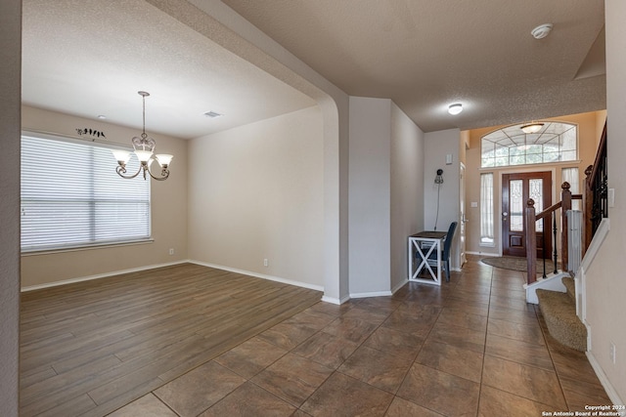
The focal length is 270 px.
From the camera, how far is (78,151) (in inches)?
180

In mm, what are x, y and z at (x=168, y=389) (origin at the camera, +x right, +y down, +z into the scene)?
(-1015, 1273, 1899)

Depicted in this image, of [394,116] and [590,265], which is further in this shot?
[394,116]

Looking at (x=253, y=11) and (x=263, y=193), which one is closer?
(x=253, y=11)

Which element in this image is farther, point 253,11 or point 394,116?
point 394,116

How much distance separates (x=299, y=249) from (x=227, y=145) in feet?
8.63

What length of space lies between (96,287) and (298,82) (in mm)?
4374

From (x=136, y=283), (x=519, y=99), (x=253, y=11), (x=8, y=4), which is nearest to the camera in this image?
(x=8, y=4)

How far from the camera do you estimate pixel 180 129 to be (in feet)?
17.3

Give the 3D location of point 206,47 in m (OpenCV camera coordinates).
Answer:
(-1.02, -1.55, 2.60)

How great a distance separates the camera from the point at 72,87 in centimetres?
344

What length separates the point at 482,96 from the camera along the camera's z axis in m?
3.57

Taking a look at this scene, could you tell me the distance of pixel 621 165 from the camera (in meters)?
1.65

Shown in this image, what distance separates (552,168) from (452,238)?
342cm

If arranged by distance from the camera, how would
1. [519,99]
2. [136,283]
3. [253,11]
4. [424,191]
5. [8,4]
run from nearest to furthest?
[8,4] → [253,11] → [519,99] → [136,283] → [424,191]

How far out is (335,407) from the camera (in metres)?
1.70

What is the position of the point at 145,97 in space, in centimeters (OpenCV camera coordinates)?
(-231, -154, 372)

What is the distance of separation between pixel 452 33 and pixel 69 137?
5.62 meters

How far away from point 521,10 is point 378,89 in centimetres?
156

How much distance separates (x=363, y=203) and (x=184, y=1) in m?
2.77

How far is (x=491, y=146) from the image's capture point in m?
6.71

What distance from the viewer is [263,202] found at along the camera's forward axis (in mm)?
4820

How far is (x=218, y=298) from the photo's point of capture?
3.74 metres
